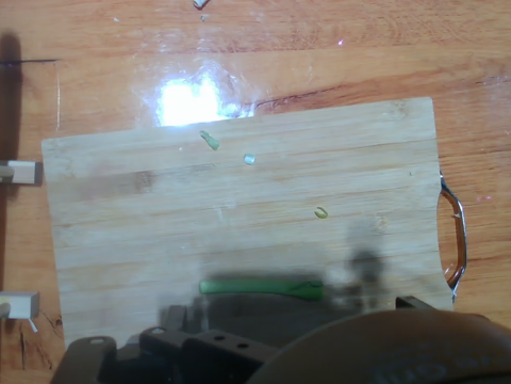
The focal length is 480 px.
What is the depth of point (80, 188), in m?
0.409
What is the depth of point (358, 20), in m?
0.422
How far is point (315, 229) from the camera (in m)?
0.409
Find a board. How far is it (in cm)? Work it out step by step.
Location: (175, 217)
Edge pixels: (56, 253), (436, 210)
Apparent size = √((436 - 56)² + (253 - 210)²) = 382 px
Real size ≈ 32.4 cm
Depth = focal length × real size / apparent size = 480 × 32.4 / 382 = 40.7 cm
